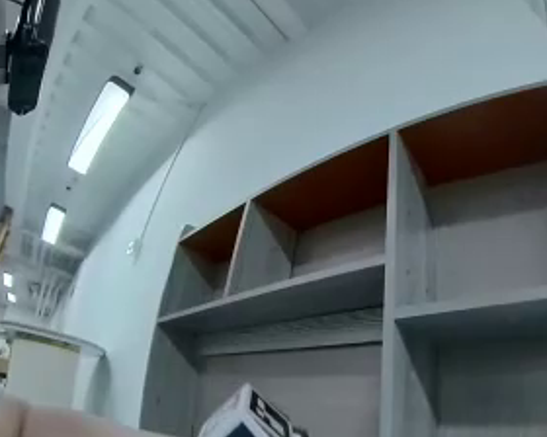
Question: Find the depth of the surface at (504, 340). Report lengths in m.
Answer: 0.251 m

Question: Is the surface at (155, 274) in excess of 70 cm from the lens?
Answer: yes

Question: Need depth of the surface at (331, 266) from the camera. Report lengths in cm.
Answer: 55.0 cm

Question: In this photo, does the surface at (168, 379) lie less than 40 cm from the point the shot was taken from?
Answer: no

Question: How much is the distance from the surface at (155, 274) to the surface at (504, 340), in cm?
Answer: 133.1 cm

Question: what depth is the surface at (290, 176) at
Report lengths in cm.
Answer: 55.7 cm

